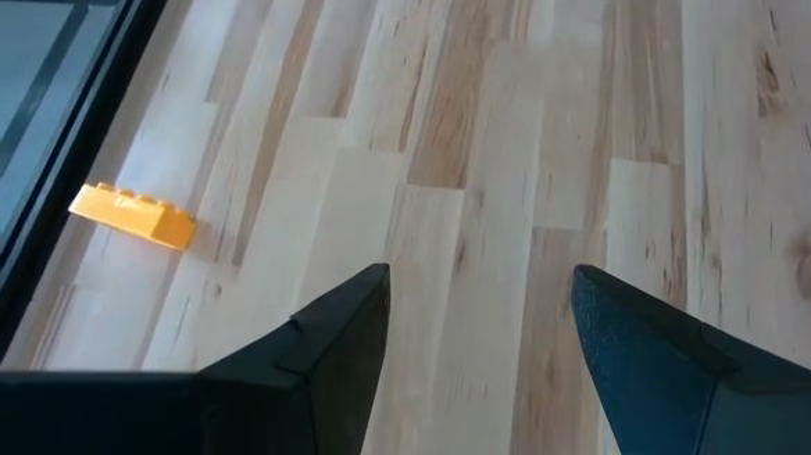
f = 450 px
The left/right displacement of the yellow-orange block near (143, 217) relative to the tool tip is 0.20 m left.
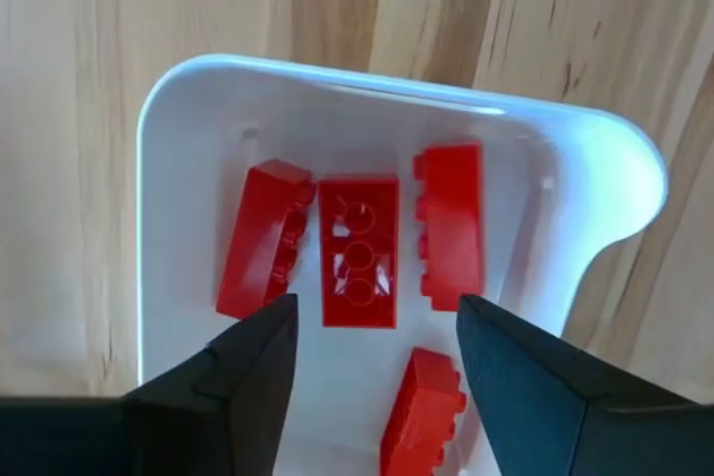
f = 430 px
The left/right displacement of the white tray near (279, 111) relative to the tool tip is 0.04 m left.
